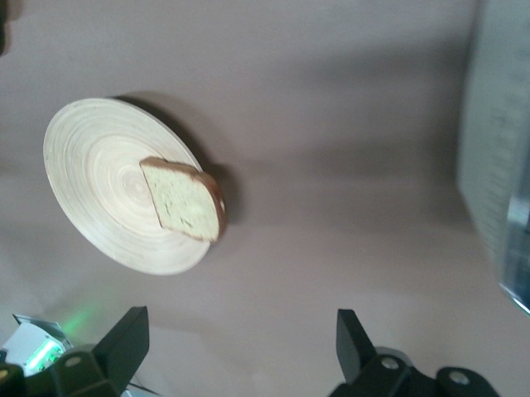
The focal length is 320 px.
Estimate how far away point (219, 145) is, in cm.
44.4
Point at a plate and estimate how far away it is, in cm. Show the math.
Position in the image: (98, 138)
Opposite edges: (57, 113), (201, 257)
Apparent span = √((201 - 57)² + (257 - 113)²) = 204 px
Actual span ≈ 30.1 cm
Distance from the camera = focal length · actual span / apparent span = 320 · 30.1 / 204 = 47.2 cm
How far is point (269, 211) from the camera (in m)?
0.469
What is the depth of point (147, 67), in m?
0.418
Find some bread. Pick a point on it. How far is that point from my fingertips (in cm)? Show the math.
Where the fingertips would meet: pixel (246, 316), depth ≈ 16.4 cm
Bread: pixel (186, 194), depth ≈ 44.4 cm
Ahead = object depth - fingertip depth = 44.4 - 16.4 = 28.0 cm
Right of the fingertips ≈ -10.1 cm
Down from the fingertips ≈ -6.7 cm
Total distance = √(ahead² + right² + down²) = √(28.0² + (-10.1)² + (-6.7)²) = 30.5 cm
